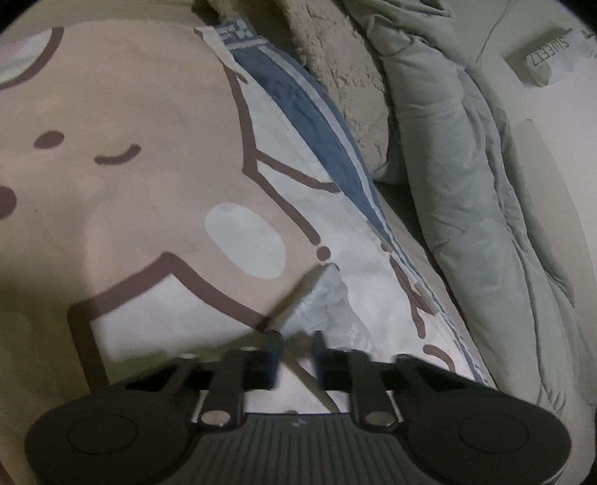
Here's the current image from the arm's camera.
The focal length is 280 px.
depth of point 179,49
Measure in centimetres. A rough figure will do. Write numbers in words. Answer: nineteen centimetres
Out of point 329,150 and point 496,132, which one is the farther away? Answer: point 496,132
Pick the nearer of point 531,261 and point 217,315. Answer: point 217,315
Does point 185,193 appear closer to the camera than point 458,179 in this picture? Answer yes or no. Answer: yes
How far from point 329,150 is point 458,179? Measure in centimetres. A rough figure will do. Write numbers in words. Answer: twenty centimetres
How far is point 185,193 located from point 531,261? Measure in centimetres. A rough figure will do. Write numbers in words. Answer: sixty-two centimetres
